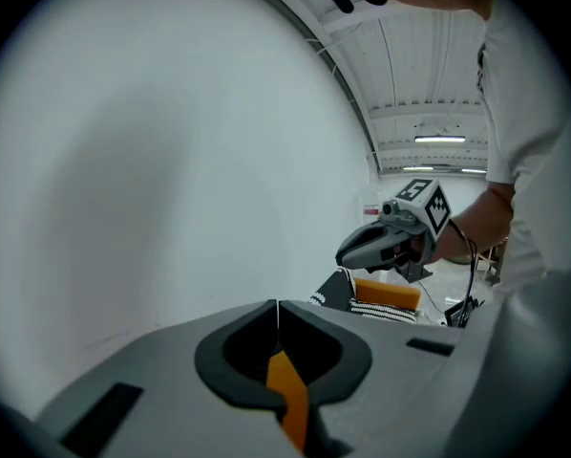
When the spot at pixel (344, 280) and the spot at pixel (211, 305) are compared by camera distance, the farther is the spot at pixel (344, 280).
The distance from the camera to the spot at pixel (218, 177) is 0.354m.
The Euclidean distance from the spot at pixel (336, 268) to the spot at pixel (344, 280) measures 0.119m.
Of the spot at pixel (174, 182) and the spot at pixel (336, 268), the one nearer the lens is the spot at pixel (174, 182).
The spot at pixel (380, 158) is at a depth of 4.588m.
Between the spot at pixel (218, 177) and the spot at pixel (144, 267), the distance is 0.282m.
The camera sees the spot at pixel (144, 267) at a depth of 0.218m.
